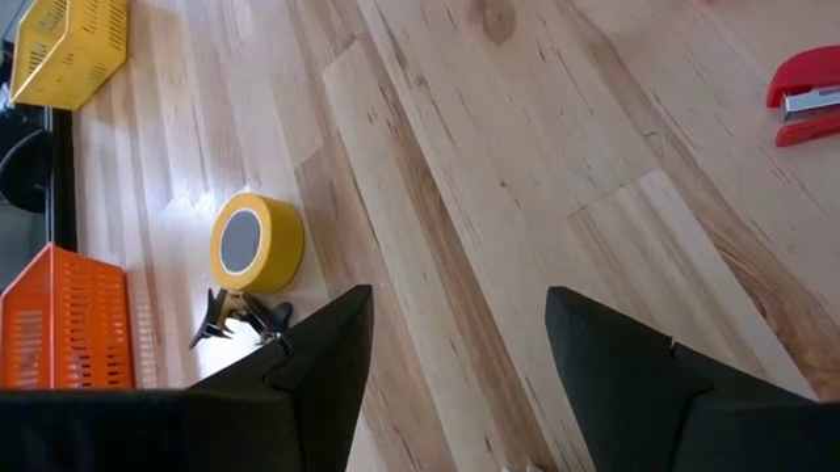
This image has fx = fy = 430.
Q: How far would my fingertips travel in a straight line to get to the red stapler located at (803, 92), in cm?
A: ~13.1 cm
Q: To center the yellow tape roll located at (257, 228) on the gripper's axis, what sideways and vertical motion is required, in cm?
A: left: 10.9 cm; down: 2.5 cm
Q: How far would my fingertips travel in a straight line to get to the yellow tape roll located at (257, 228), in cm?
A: ~18.2 cm
